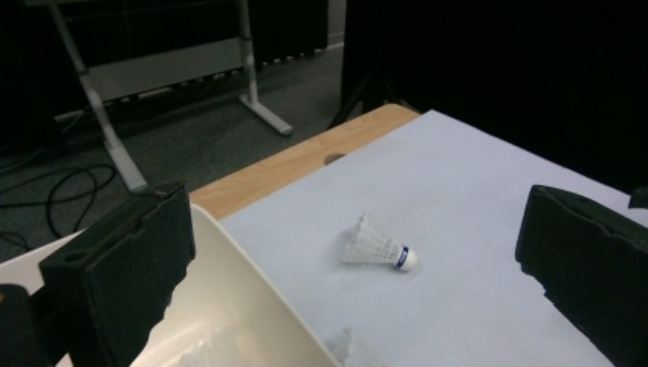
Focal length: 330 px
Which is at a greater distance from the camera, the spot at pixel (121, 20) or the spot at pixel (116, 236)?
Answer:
the spot at pixel (121, 20)
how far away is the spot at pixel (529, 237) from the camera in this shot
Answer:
around 85 millimetres
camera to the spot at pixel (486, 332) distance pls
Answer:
around 322 millimetres
